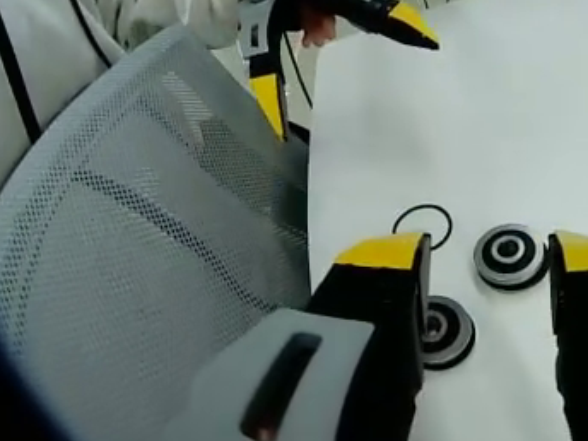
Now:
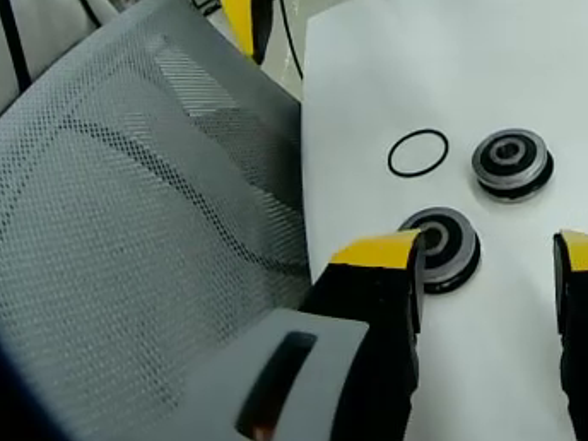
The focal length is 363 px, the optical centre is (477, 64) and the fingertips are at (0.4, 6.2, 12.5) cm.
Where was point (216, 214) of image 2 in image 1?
[226, 265]
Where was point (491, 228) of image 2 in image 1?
[487, 318]
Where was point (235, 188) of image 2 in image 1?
[243, 236]
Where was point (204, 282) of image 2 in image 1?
[213, 334]
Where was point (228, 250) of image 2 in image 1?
[237, 300]
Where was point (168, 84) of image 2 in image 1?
[179, 123]
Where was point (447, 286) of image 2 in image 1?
[445, 365]
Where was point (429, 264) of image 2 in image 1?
[430, 348]
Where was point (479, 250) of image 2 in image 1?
[474, 338]
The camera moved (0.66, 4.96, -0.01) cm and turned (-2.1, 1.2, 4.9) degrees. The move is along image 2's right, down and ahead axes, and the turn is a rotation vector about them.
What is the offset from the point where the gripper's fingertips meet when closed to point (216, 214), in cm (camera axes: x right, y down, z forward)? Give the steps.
Same point in image 1: (226, 265)
Lens distortion: too large to triangulate
Depth by eye ≈ 18.2 cm
Right of the camera ≈ -17.6 cm
Down from the camera ≈ 10.1 cm
Offset = (right, down, depth) − fingertips = (-17.6, 10.1, 18.2) − (0.4, 6.2, 12.5) = (-18.0, 3.9, 5.7) cm
Between the fingers? no
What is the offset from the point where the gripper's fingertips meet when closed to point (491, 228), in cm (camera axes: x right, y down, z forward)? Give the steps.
Same point in image 1: (487, 318)
Lens distortion: too large to triangulate
Depth by eye ≈ 17.7 cm
Right of the camera ≈ 0.7 cm
Down from the camera ≈ 8.6 cm
Offset = (right, down, depth) − fingertips = (0.7, 8.6, 17.7) − (0.4, 6.2, 12.5) = (0.3, 2.4, 5.2) cm
Between the fingers? no
